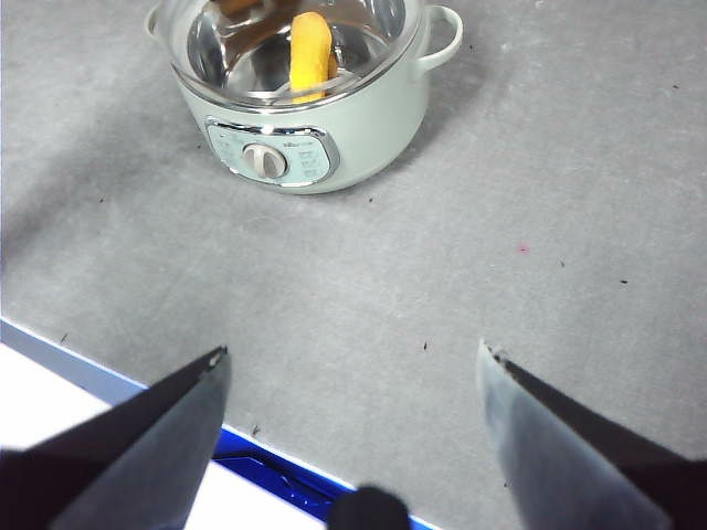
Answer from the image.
dist pixel (1, 247) to the corn at (312, 53)? Answer: 388 mm
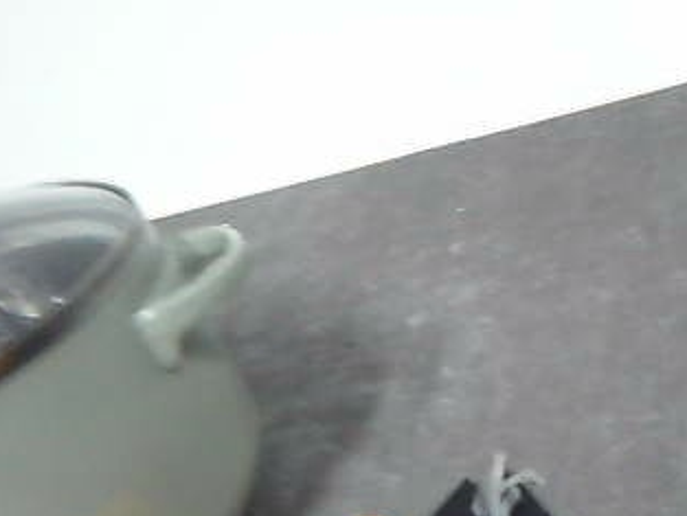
dist pixel (666, 337) to pixel (626, 473)? Answer: 95 mm
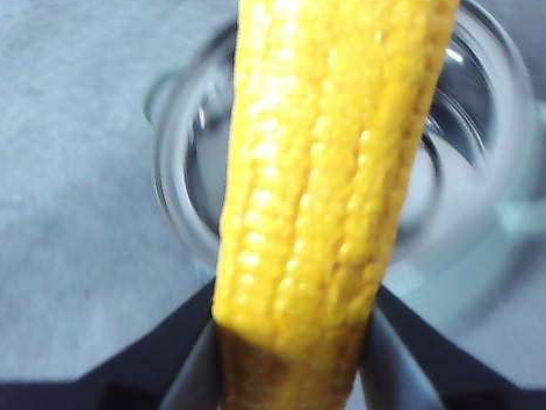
dist pixel (54, 350) to pixel (457, 90)? Answer: 397 mm
